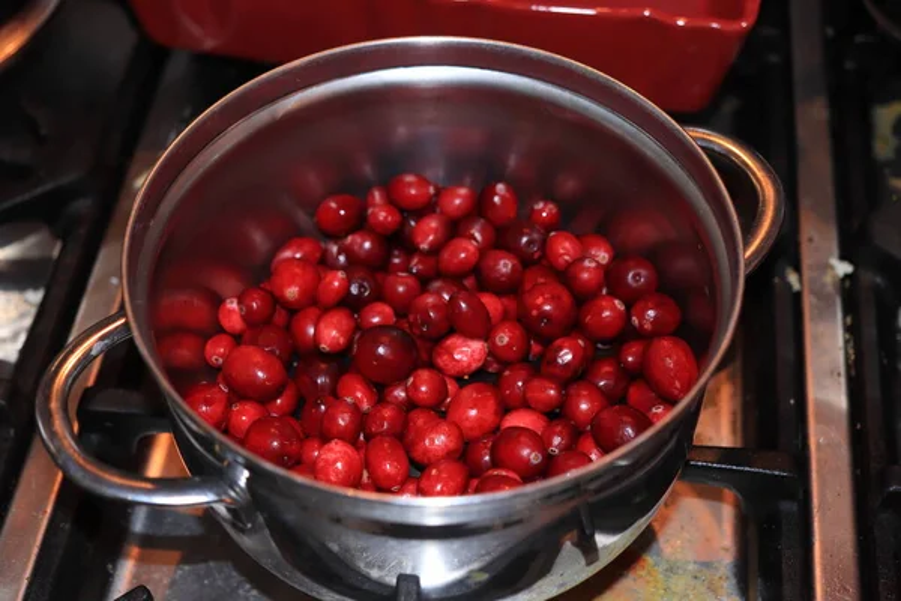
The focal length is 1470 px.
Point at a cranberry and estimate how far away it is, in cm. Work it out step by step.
Position in the image: (668, 368)
Opposite edges: (664, 337), (678, 400)
Size in pixels = √((678 − 664)² + (400 − 337)²) = 65 px
Actual size ≈ 2.3 cm
Distance from the camera = focal length × actual size / size in pixels = 1470 × 2.3 / 65 = 52.0 cm
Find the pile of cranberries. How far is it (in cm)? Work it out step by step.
Position in the image: (443, 346)
Opposite edges: (164, 359), (678, 337)
Size in pixels = √((678 − 164)² + (359 − 337)²) = 514 px
Actual size ≈ 19.1 cm
Distance from the camera = focal length × actual size / size in pixels = 1470 × 19.1 / 514 = 54.6 cm
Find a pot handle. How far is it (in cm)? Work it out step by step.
Position in the image: (86, 463)
Opposite edges: (53, 361), (161, 505)
Size in pixels = √((161 − 53)² + (505 − 361)²) = 180 px
Actual size ≈ 5.4 cm
Distance from the camera = focal length × actual size / size in pixels = 1470 × 5.4 / 180 = 44.1 cm
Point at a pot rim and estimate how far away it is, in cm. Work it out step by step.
Position in the image: (446, 501)
Opposite edges: (122, 280), (744, 289)
Size in pixels = √((744 − 122)² + (289 − 280)²) = 622 px
Actual size ≈ 18.0 cm
Distance from the camera = focal length × actual size / size in pixels = 1470 × 18.0 / 622 = 42.5 cm
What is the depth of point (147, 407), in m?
0.526
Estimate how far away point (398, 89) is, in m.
0.544
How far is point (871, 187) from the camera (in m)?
0.609
